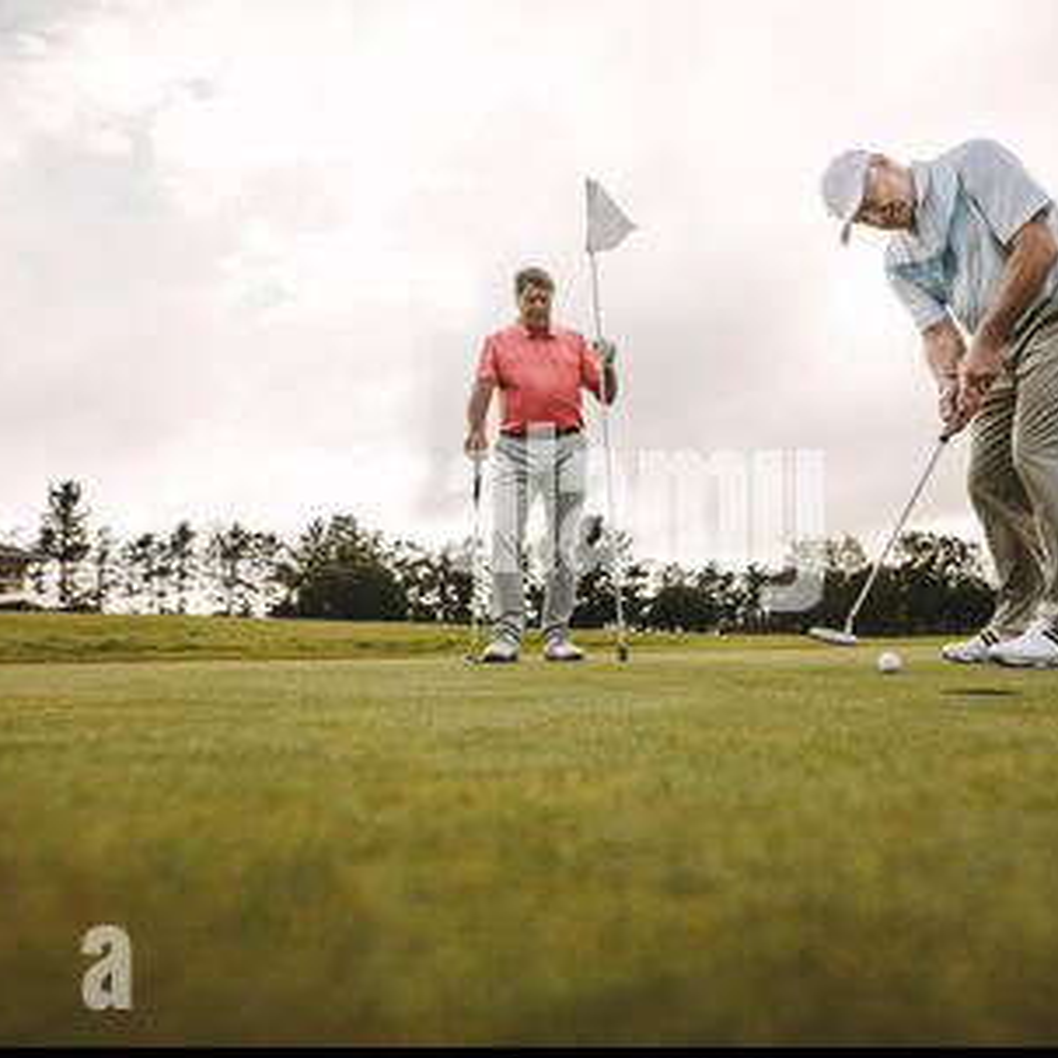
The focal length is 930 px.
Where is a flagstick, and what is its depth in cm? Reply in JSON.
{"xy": [609, 473], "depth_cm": 452.3}
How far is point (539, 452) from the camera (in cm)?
379.0
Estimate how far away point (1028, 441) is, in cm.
264.6
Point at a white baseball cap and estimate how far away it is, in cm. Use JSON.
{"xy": [846, 186], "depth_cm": 268.7}
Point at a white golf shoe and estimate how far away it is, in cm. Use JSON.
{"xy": [1049, 647], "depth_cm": 260.0}
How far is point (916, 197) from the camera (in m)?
2.700
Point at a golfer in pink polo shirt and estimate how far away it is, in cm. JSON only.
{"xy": [535, 455], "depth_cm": 379.0}
